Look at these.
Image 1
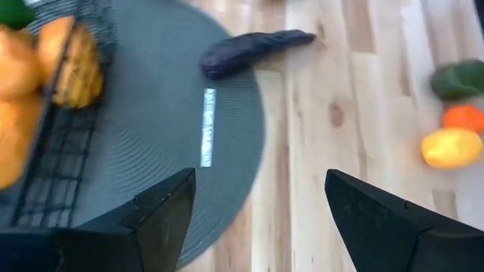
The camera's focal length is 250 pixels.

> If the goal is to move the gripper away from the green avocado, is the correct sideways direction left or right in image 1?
left
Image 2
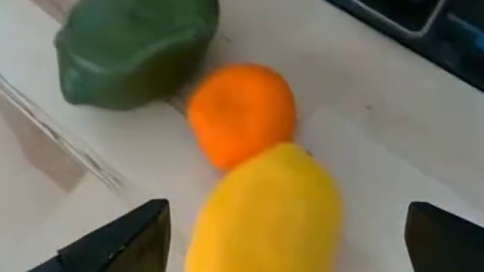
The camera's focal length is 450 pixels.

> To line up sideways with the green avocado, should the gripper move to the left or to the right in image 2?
left
